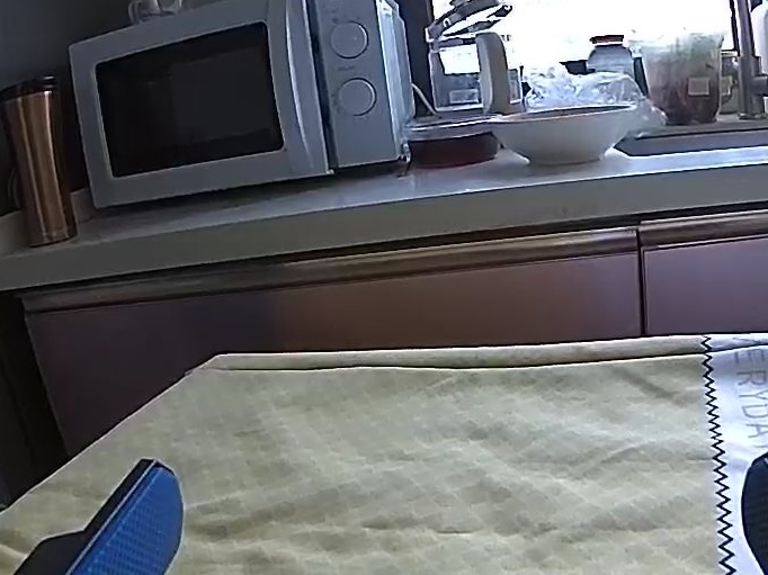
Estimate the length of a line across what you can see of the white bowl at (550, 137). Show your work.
Actual size ≈ 15.0 cm
Edge pixels: (500, 142), (628, 130)
Size in the image = sqrt((628 - 500)^2 + (142 - 130)^2) = 129 px
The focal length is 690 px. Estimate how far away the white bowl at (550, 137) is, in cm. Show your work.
Distance from the camera = focal length * actual size / size in the image = 690 * 15.0 / 129 = 80.2 cm
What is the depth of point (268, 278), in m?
0.690
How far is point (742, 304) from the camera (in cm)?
68.1
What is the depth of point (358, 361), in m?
0.482
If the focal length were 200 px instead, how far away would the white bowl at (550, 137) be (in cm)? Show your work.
Distance from the camera = focal length * actual size / size in the image = 200 * 15.0 / 129 = 23.3 cm
